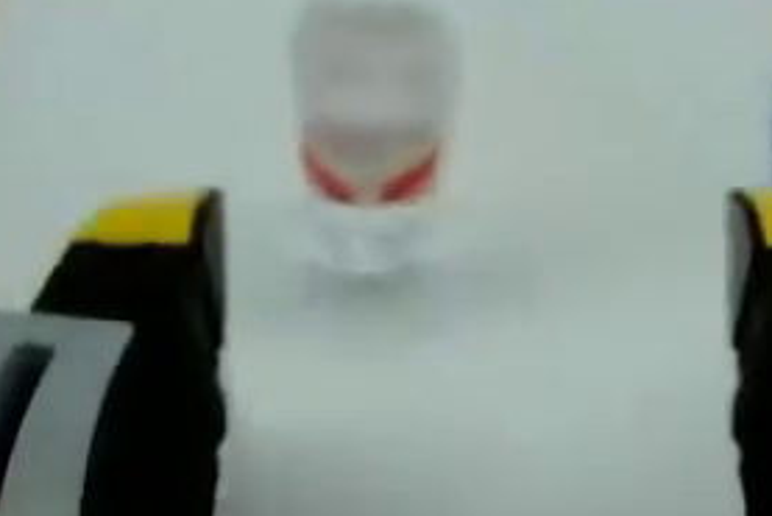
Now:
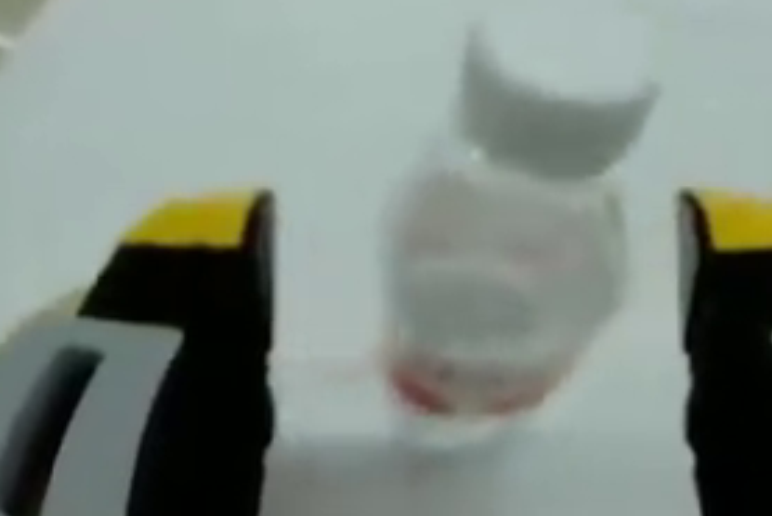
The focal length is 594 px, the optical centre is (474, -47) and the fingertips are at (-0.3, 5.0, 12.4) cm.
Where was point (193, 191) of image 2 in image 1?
[141, 190]
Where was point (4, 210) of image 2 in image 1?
out of view
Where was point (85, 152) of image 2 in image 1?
[41, 155]
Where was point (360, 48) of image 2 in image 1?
[303, 30]
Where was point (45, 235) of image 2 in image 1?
[12, 241]
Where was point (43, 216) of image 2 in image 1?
[7, 222]
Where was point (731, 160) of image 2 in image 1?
[671, 120]
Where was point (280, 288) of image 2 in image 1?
[230, 283]
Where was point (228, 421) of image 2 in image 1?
[178, 414]
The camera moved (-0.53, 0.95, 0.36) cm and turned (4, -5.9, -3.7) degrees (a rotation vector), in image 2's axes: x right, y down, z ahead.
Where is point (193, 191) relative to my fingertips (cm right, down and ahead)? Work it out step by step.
Match in image 1: (141, 190)
Lens distortion: too large to triangulate
Estimated depth: about 23.8 cm
Right of the camera: about -13.0 cm
Down from the camera: about 11.0 cm
From the fingertips = (right, down, depth) - fingertips = (-13.0, 11.0, 23.8) - (-0.3, 5.0, 12.4) = (-12.7, 6.0, 11.4) cm
Between the fingers? no
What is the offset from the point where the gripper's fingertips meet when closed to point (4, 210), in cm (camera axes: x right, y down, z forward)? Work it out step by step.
Match in image 1: out of view, so can't triangulate
Estimated depth: about 19.2 cm
Right of the camera: about -22.0 cm
Down from the camera: about 12.0 cm
From the fingertips = (right, down, depth) - fingertips = (-22.0, 12.0, 19.2) - (-0.3, 5.0, 12.4) = (-21.7, 7.0, 6.8) cm
Between the fingers? no
